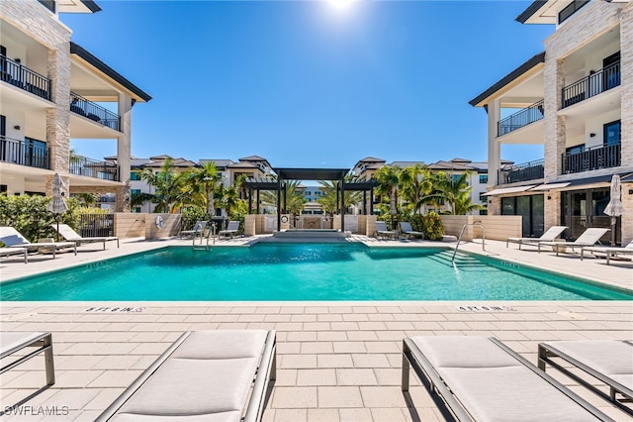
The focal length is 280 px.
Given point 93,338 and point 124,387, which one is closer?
point 124,387

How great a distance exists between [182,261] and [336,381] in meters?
9.21

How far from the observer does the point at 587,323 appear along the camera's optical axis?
12.6 ft

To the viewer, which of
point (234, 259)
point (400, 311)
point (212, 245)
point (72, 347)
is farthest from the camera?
point (212, 245)

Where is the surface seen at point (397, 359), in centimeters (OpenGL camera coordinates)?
(82, -151, -286)

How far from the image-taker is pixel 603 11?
41.2 ft

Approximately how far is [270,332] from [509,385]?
1.79m

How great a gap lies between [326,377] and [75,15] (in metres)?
24.3

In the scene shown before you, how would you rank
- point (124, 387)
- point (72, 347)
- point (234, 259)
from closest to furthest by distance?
1. point (124, 387)
2. point (72, 347)
3. point (234, 259)

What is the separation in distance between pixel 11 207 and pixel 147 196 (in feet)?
43.9

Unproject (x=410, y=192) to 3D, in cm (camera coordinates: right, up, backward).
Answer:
(650, 126, -1931)

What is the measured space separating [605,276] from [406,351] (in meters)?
7.28

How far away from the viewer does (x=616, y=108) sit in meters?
13.6

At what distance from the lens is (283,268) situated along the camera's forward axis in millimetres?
9023

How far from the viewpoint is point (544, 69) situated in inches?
620

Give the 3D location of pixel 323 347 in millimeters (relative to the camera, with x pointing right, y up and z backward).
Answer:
(83, -1514, -3125)

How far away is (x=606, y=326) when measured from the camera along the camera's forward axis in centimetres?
374

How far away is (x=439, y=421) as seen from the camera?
202cm

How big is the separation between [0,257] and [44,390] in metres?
9.85

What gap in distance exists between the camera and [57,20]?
14633 mm

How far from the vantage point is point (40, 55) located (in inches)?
588

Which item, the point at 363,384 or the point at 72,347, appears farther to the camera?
the point at 72,347

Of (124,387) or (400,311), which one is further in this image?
(400,311)
